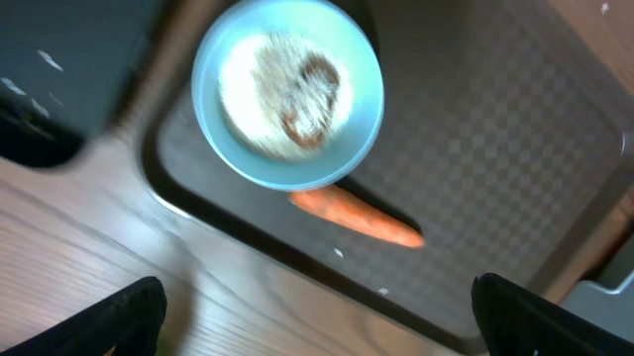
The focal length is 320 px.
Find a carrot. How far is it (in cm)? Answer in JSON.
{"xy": [327, 202], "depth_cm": 24.6}
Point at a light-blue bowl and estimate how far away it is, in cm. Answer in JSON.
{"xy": [311, 18], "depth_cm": 21.5}
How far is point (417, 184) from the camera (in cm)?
29.0
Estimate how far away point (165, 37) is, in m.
0.225
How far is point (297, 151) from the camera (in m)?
0.245
